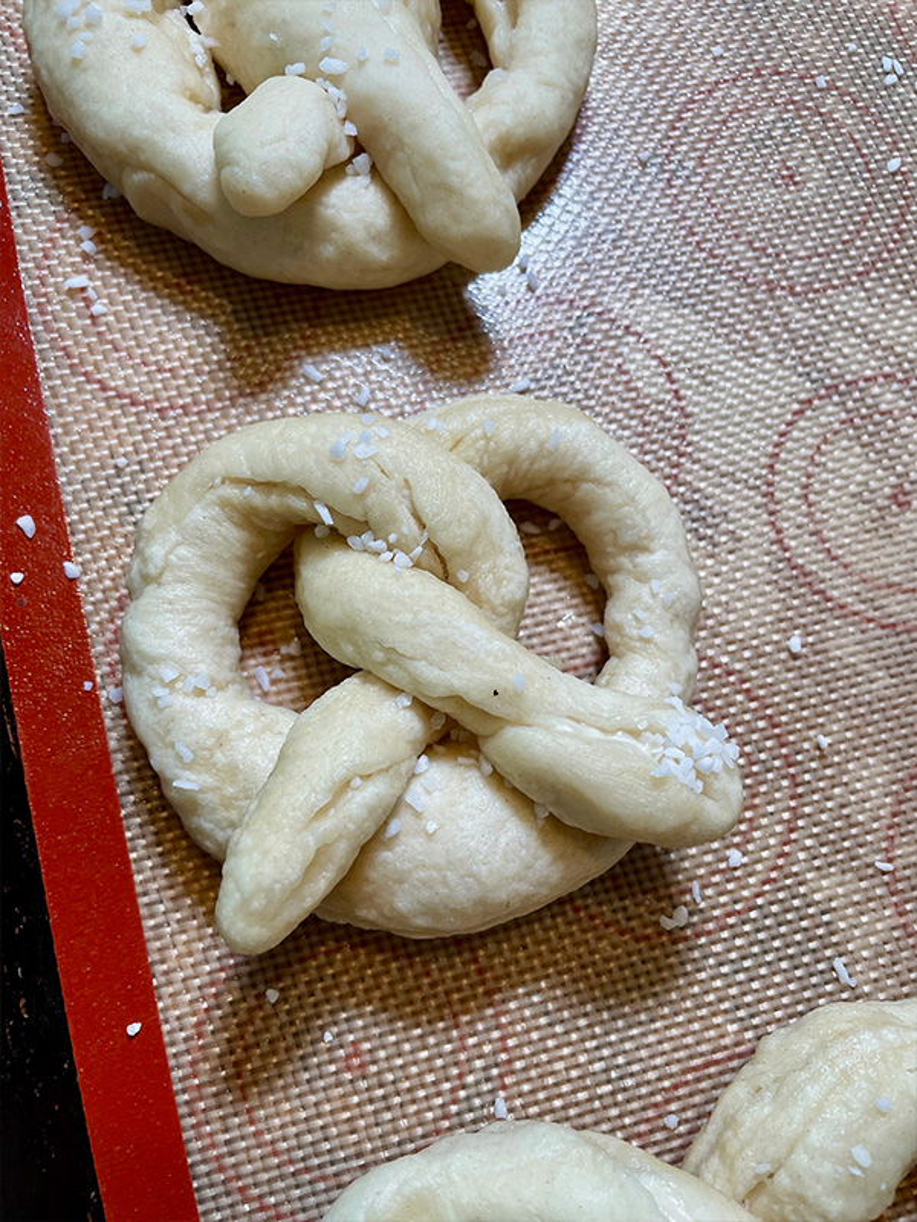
Input: gripper aperture needed for the unbaked pretzel near (430, 643)?
Output: 11.0 cm
